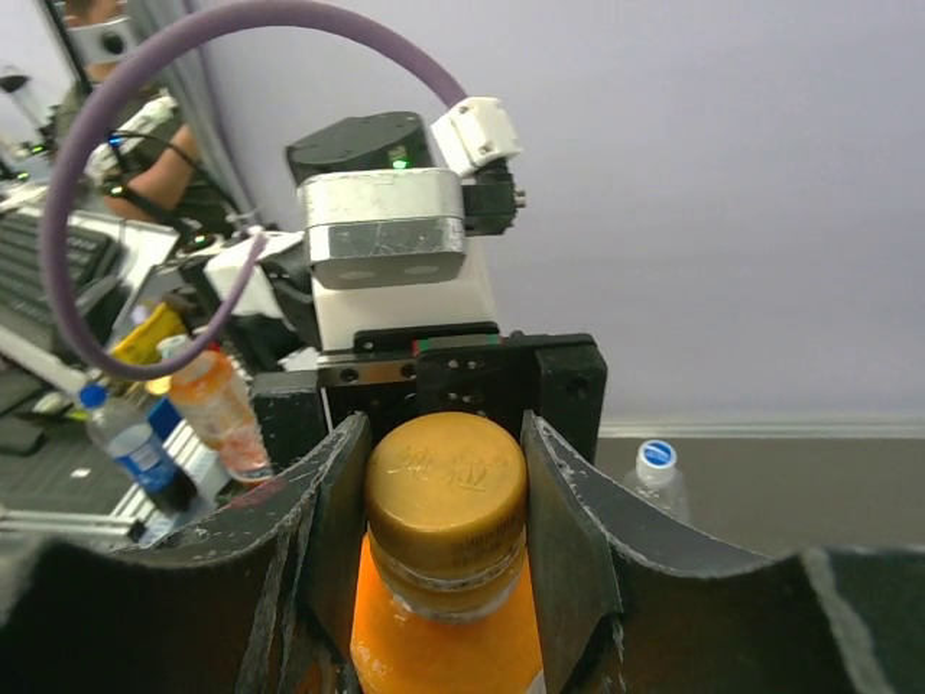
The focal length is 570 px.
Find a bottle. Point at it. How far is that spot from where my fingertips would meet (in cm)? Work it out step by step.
Where the fingertips would meet: at (448, 428), depth ≈ 14.9 cm
Bottle: at (120, 430), depth ≈ 73.7 cm
Forward = object depth - fingertip depth = 73.7 - 14.9 = 58.8 cm
Right of the fingertips ≈ -44.5 cm
Down from the fingertips ≈ 8.3 cm
Distance = √(forward² + right² + down²) = √(58.8² + (-44.5)² + 8.3²) = 74.2 cm
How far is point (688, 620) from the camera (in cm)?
4.9
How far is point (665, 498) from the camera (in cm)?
50.2
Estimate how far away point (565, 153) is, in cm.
62.1
